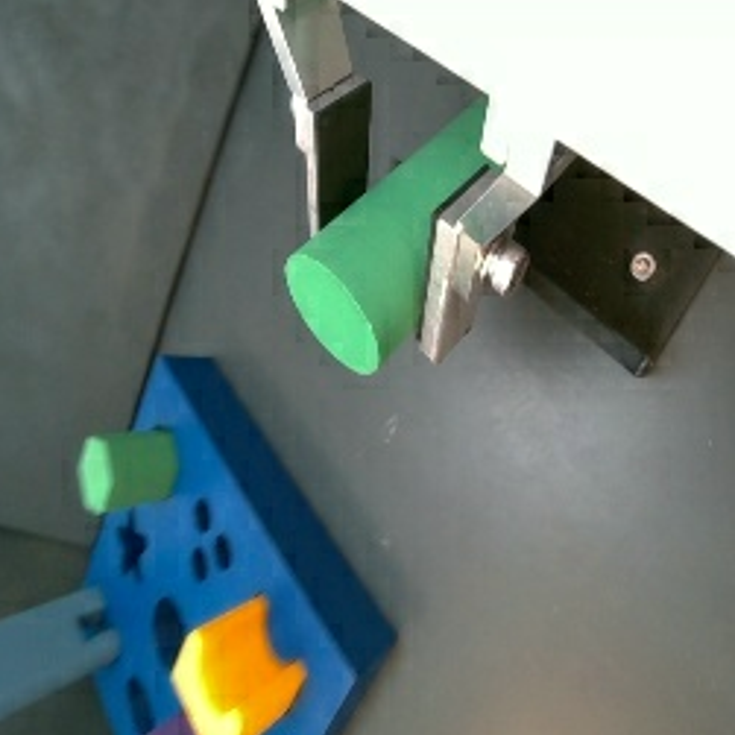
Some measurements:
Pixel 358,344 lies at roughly 5.4 inches from the camera.
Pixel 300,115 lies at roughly 5.4 inches from the camera.
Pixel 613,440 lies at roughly 9.0 inches from the camera.
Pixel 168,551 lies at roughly 13.4 inches from the camera.
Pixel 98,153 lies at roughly 14.4 inches from the camera.
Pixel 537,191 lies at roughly 4.1 inches from the camera.
